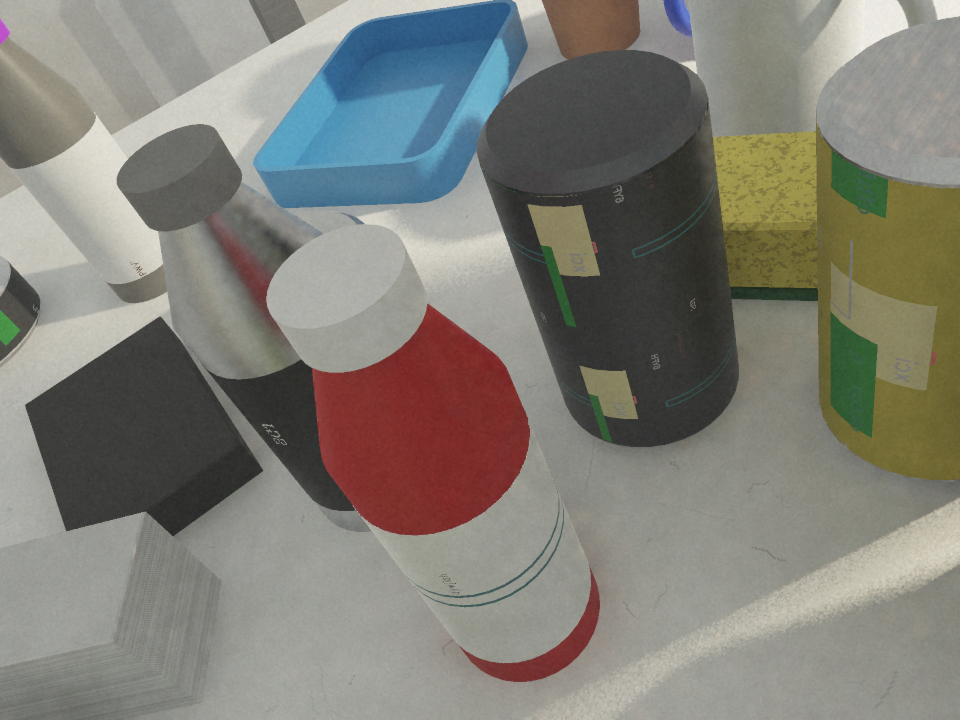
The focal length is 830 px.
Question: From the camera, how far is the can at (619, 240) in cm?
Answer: 22.6 cm.

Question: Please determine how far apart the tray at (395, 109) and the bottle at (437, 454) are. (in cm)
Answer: 38.3 cm.

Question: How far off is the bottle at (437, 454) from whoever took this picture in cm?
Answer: 17.8 cm.

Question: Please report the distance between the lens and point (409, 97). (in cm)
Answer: 52.1 cm.

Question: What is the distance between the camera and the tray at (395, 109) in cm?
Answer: 51.6 cm.

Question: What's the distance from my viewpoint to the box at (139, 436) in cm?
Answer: 35.5 cm.

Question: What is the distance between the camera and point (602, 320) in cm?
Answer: 24.9 cm.

